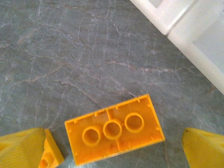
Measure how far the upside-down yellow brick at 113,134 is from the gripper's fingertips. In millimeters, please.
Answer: About 2 mm straight-line.
